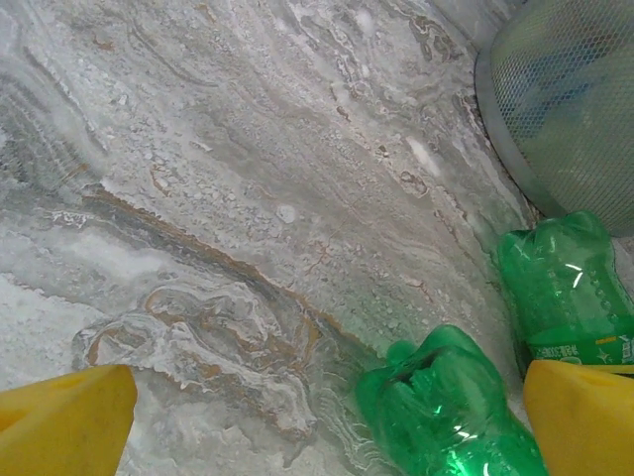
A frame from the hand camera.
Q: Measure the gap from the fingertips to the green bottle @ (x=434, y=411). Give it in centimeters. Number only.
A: 8.3
